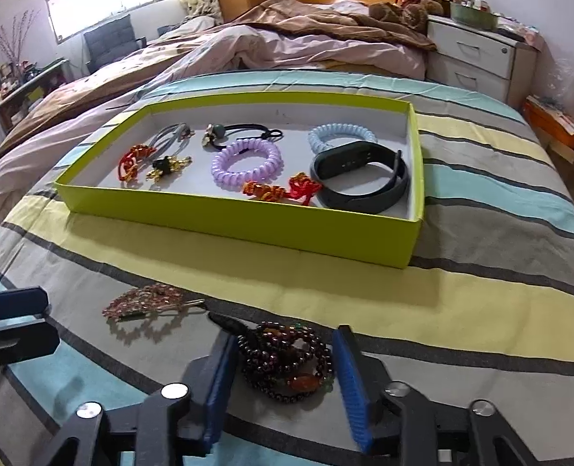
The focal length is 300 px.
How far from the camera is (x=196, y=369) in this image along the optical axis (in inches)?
3.34

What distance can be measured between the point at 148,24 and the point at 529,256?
314.1cm

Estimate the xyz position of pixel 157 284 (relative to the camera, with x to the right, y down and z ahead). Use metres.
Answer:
(-0.073, 0.028, 0.153)

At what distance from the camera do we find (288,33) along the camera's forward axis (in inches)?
34.41

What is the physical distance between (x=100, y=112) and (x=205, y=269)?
26.82 inches

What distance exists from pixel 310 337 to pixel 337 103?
0.20 m

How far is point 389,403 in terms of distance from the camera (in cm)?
6.8

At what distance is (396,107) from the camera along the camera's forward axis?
0.22 meters

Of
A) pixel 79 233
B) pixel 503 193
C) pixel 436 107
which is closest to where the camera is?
pixel 503 193

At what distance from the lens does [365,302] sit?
13.3 centimetres

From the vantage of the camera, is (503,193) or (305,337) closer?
(305,337)

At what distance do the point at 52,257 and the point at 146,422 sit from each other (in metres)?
0.20

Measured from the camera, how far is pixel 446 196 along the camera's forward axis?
0.583 feet

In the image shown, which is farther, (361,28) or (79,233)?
(361,28)

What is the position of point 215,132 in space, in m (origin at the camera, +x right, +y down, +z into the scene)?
(-0.063, -0.092, 0.251)

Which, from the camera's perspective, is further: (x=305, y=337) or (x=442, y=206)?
(x=442, y=206)

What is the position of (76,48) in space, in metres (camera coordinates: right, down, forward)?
(-1.869, -1.740, 1.757)

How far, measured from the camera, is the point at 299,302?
5.40 inches

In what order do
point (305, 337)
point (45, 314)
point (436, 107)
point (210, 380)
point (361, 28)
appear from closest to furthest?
point (210, 380) → point (305, 337) → point (45, 314) → point (436, 107) → point (361, 28)

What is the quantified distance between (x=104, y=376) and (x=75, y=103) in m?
0.89

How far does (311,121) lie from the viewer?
10.04 inches

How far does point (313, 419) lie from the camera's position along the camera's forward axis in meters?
0.10

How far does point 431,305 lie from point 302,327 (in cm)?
6.4
